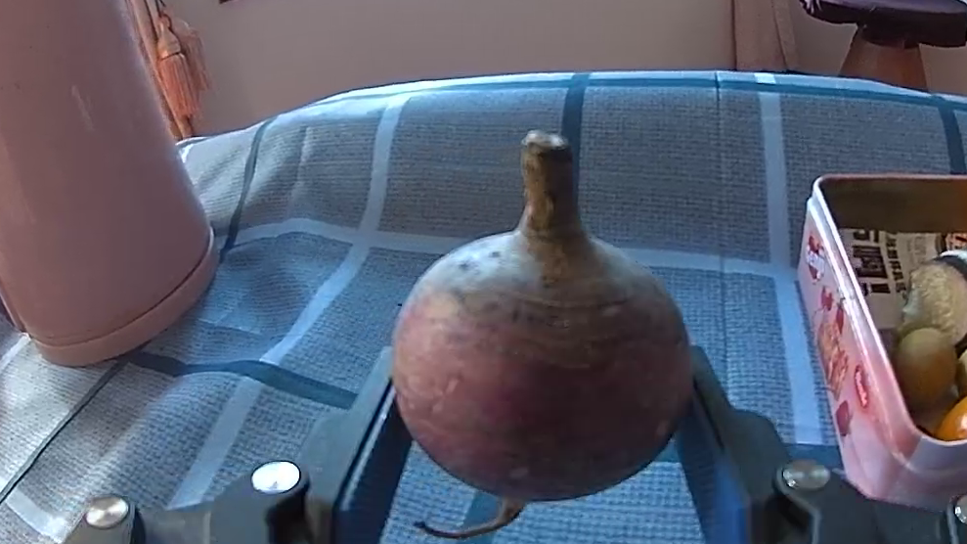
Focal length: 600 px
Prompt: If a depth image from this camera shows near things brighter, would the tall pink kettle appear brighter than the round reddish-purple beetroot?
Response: No

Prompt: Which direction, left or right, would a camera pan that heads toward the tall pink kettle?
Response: Left

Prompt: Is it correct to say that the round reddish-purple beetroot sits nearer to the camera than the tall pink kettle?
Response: Yes

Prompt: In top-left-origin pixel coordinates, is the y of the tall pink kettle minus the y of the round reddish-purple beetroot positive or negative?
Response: Negative

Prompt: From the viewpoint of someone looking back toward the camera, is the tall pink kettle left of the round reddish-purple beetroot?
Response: No

